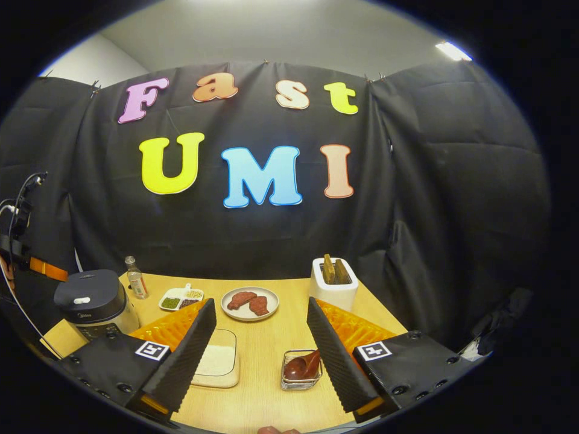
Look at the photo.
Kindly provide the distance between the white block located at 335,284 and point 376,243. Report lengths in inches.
23.9 inches.
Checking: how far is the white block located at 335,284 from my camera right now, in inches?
21.1 inches.
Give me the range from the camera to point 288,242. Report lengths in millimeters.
934 millimeters.
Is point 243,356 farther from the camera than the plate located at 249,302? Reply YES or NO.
NO.
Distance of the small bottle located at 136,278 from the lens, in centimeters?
51.9 centimeters.
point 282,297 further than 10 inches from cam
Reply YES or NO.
YES.
